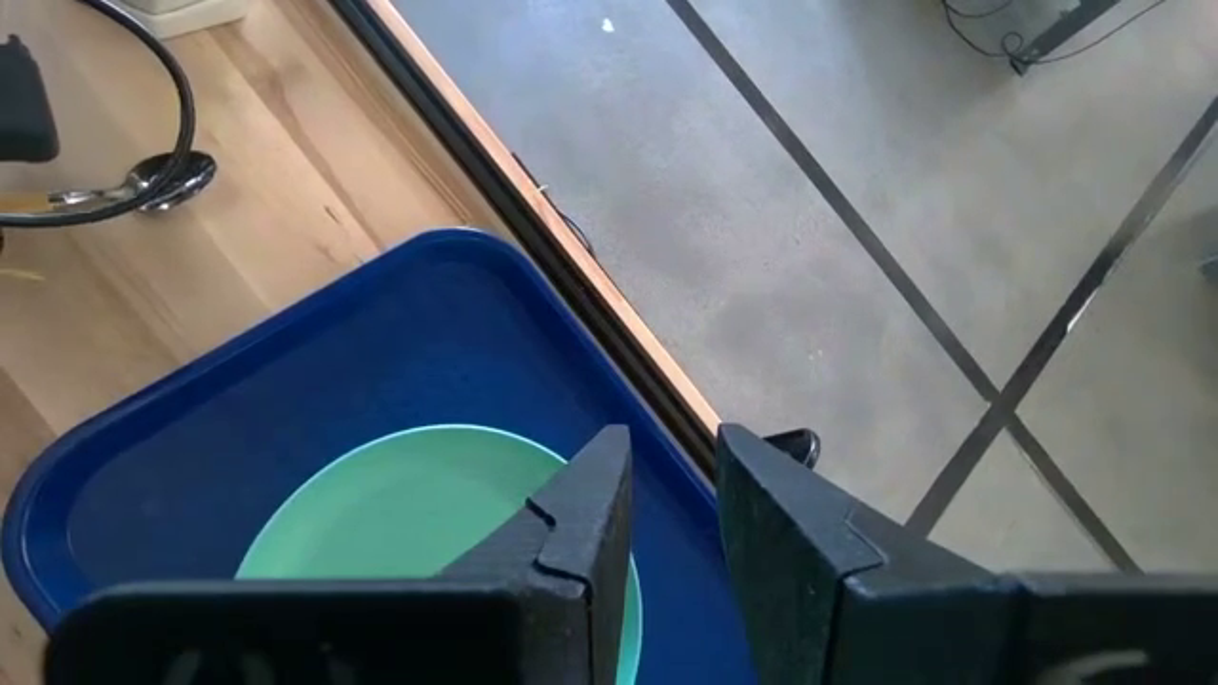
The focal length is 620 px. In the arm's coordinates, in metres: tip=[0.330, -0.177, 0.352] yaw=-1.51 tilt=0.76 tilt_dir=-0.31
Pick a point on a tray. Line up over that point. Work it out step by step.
Tray: at (438, 339)
Going straight down, the gripper lands at: (466, 533)
Offset right in the picture ≈ -0.033 m
Offset up in the picture ≈ 0.139 m
Picture right, in the arm's axes = (cos(yaw), sin(yaw)) = (cos(-1.51), sin(-1.51)) = (0.061, -0.998)
Picture up, in the arm's axes = (-sin(yaw), cos(yaw)) = (0.998, 0.061)
Move = offset right * picture right + offset up * picture up = -0.033 * (0.061, -0.998) + 0.139 * (0.998, 0.061) = (0.137, 0.041) m
Target = tip + move = (0.330, -0.177) + (0.137, 0.041) = (0.467, -0.136) m
Distance to move = sqrt(0.137^2 + 0.041^2) = 0.143 m
Lined up before the move (within 0.02 m)? 0.143 >= 0.02, so no
